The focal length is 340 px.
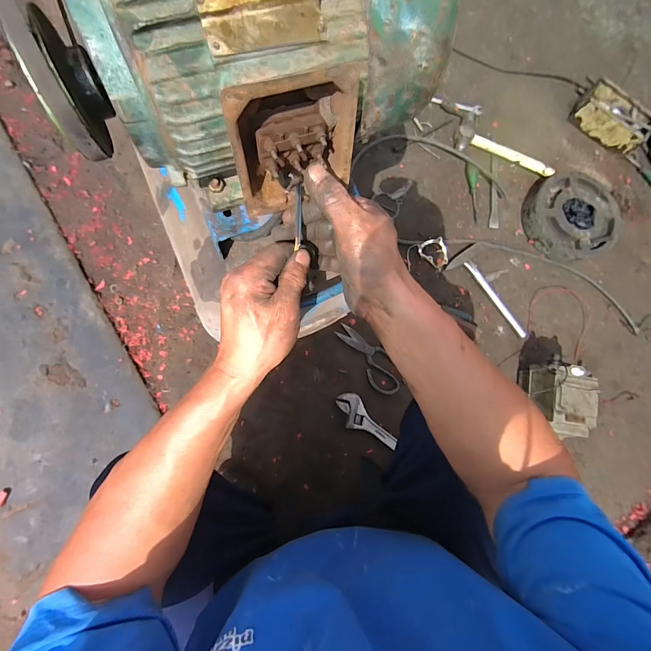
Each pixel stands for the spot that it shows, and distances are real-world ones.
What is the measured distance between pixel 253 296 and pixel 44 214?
25.52 inches

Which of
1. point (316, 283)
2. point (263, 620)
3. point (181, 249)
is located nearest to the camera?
point (263, 620)

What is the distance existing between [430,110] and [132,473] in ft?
3.269

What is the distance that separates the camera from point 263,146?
24.8 centimetres

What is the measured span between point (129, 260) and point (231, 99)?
0.588 m

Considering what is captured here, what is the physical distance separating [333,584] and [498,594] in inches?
5.29

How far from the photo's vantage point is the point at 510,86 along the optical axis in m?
0.936

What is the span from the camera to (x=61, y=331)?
623mm

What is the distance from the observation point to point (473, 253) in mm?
827

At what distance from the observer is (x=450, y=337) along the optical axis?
0.902 feet

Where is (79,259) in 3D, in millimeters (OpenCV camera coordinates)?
(-478, -127, 657)

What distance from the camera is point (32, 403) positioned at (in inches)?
23.42

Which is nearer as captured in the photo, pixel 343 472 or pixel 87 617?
pixel 87 617

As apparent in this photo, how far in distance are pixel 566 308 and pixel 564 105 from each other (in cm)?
57.7

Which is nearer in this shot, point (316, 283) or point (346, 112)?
point (346, 112)

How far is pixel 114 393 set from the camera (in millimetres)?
632

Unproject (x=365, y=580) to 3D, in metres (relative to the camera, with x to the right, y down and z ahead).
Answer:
(0.035, 0.225, 0.298)

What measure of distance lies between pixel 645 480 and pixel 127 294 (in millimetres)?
1260

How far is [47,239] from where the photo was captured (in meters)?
0.640

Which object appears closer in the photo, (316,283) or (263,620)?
(263,620)

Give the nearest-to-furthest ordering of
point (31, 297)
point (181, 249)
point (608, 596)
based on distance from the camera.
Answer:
point (608, 596) → point (181, 249) → point (31, 297)

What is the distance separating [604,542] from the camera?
0.250 metres

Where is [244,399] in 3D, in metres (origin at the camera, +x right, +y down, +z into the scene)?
(-0.067, 0.062, 0.281)
